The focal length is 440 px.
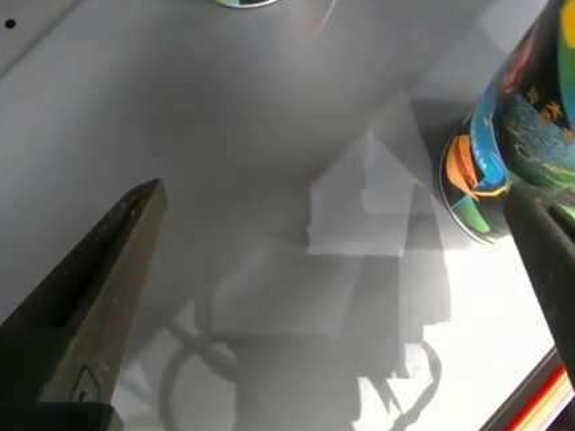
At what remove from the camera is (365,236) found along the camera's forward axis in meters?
0.183

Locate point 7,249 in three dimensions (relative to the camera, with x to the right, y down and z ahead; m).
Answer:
(-0.130, 0.016, 0.206)

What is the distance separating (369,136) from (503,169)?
0.071 m

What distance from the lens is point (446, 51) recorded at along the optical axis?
7.54 inches

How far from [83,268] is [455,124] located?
0.514 ft

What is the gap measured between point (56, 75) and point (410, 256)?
0.619 feet

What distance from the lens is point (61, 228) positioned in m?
0.204

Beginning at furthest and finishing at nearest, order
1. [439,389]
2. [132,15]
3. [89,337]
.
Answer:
[132,15], [439,389], [89,337]

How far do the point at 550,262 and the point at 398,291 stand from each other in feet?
0.267

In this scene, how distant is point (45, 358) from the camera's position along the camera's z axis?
0.072m

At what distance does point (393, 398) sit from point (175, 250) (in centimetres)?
11.0

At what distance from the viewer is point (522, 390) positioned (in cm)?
16.3

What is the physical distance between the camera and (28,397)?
6.6cm

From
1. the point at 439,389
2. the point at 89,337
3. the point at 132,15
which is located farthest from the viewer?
the point at 132,15

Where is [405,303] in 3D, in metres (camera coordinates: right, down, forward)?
(0.048, 0.036, 0.176)

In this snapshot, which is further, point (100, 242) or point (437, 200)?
point (437, 200)

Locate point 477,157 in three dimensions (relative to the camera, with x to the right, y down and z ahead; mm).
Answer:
(63, -19, 143)

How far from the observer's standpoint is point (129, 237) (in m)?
0.101

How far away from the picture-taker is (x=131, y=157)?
20.5 centimetres

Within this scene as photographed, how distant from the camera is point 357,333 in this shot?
0.579 feet

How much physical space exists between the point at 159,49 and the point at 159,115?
33mm

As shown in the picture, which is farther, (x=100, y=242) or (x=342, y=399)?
(x=342, y=399)

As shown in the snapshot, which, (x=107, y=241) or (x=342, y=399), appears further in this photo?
(x=342, y=399)
